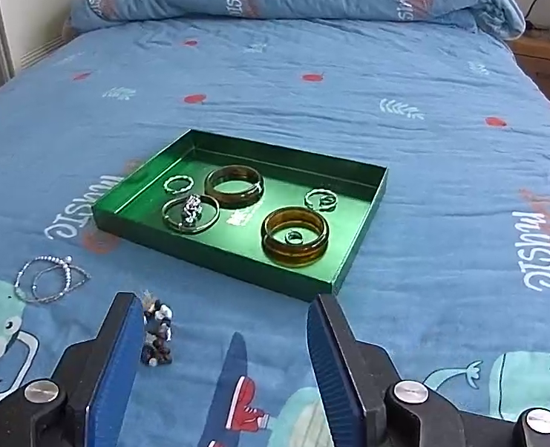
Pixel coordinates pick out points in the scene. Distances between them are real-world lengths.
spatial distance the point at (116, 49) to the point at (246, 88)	55.7 centimetres.
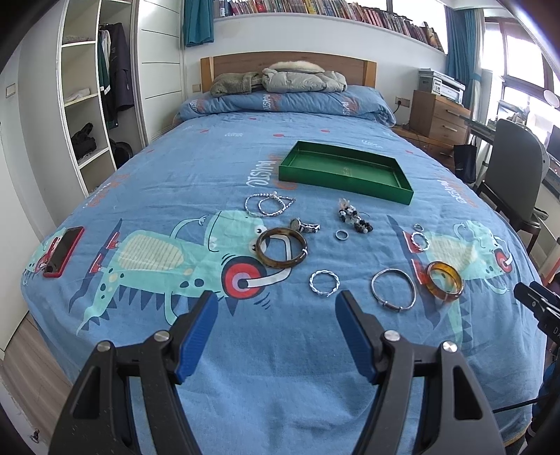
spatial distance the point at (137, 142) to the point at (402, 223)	171.4 centimetres.
